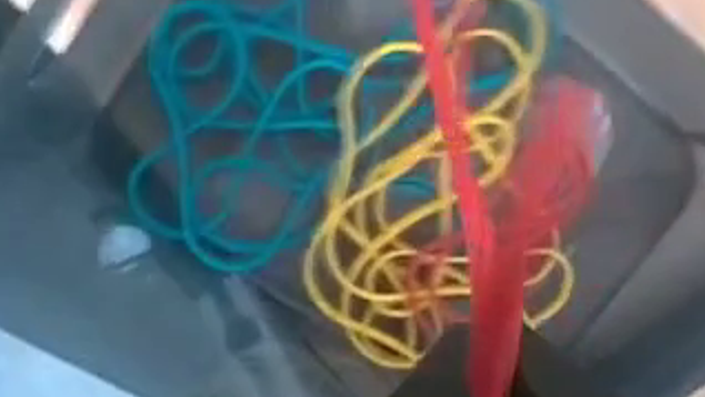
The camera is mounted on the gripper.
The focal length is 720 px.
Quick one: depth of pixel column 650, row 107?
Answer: Somewhere near 23.7 centimetres.
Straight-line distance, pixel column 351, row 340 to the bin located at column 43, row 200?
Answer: Best guess: 10.4 centimetres.
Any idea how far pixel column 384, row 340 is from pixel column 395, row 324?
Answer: Just about 0.6 centimetres.
